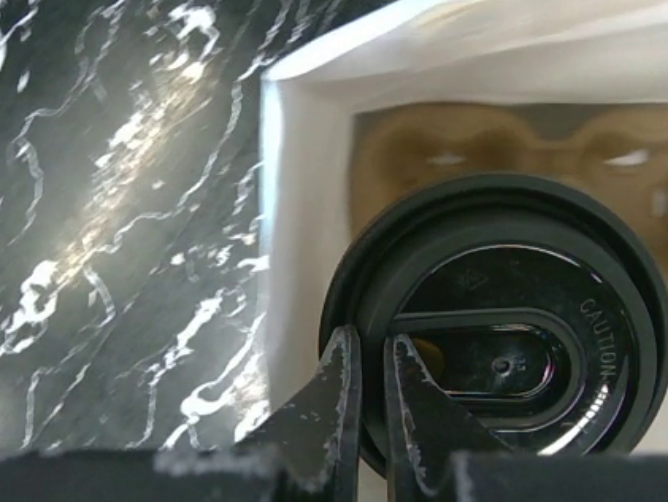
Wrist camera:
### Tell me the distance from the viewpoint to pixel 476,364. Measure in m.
0.152

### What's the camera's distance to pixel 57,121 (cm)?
40.1

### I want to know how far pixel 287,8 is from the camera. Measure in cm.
37.0

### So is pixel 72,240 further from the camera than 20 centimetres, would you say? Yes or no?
Yes

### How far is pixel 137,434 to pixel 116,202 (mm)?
160

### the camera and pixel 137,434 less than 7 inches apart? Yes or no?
No

